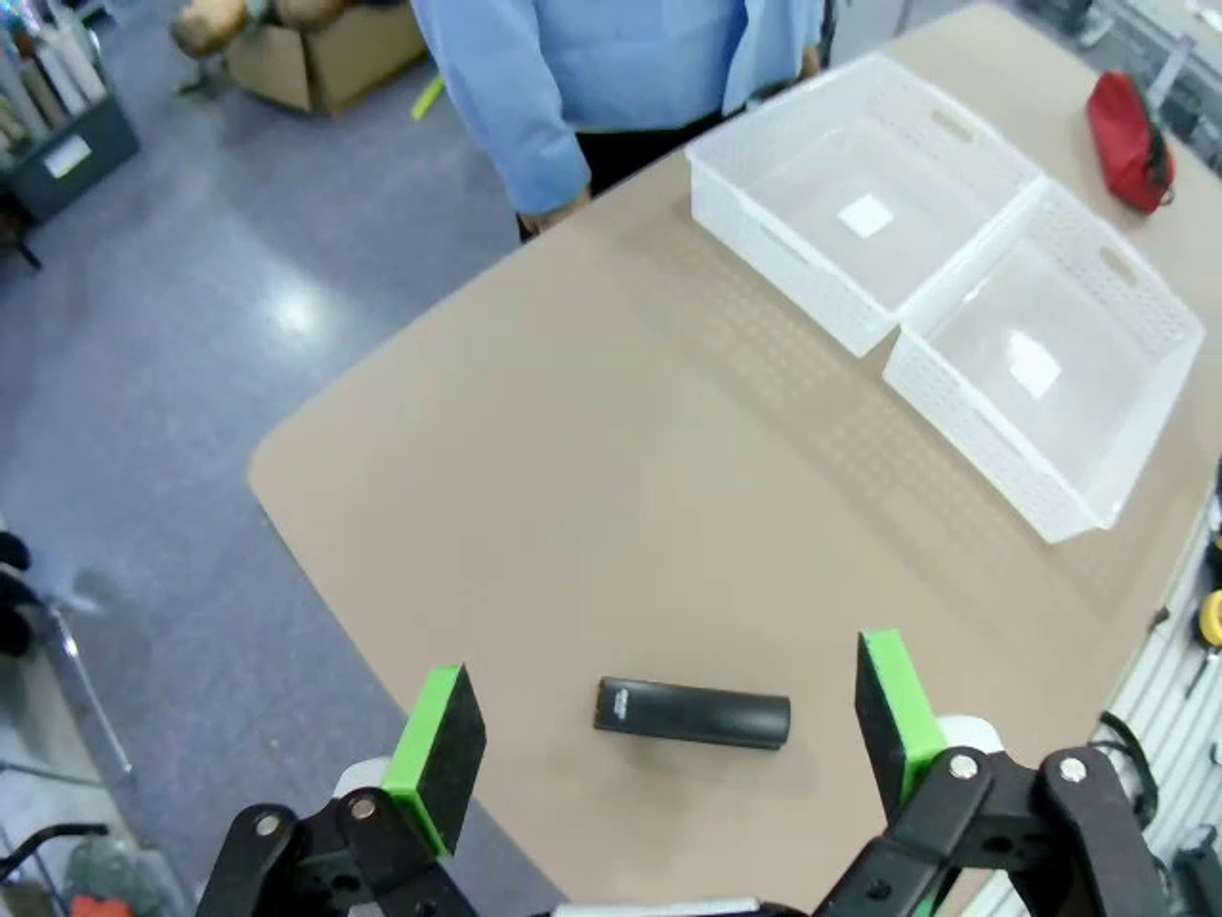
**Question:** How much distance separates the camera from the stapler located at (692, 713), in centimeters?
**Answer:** That's 38.3 cm.

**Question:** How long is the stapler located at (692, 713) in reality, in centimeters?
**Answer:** I'd put the stapler located at (692, 713) at 11.5 cm.

